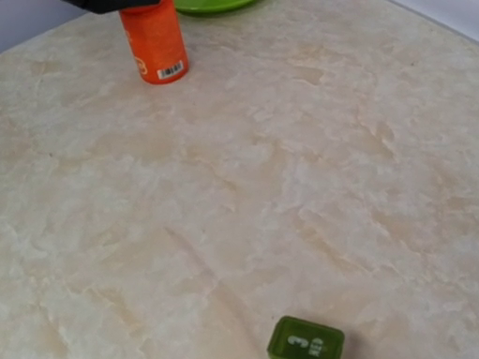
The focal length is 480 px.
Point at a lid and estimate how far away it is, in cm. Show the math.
Position in the image: (305, 344)
Edge pixels: (273, 335), (340, 354)
Size in pixels = √((340 − 273)² + (354 − 335)²) = 70 px
Physical size ≈ 4.0 cm
Distance from the camera = focal length × physical size ÷ size in pixels = 480 × 4.0 ÷ 70 = 27.4 cm
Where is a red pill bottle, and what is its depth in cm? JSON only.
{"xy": [153, 30], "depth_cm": 42.7}
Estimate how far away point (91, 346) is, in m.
0.299
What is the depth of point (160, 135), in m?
0.428
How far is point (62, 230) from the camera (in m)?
0.361
